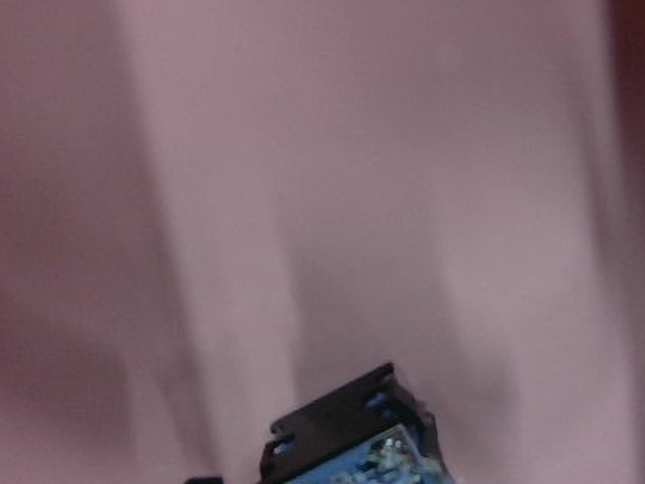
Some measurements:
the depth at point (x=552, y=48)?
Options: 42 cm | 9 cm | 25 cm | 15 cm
15 cm

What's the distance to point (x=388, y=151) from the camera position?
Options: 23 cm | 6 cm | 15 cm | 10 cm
15 cm

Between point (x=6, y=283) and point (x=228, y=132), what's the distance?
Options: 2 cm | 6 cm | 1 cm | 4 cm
6 cm

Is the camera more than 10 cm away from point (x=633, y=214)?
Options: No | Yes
Yes

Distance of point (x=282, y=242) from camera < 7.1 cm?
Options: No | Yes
No

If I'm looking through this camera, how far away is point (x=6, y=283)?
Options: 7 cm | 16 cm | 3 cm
16 cm

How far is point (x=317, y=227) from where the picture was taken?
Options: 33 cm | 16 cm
16 cm

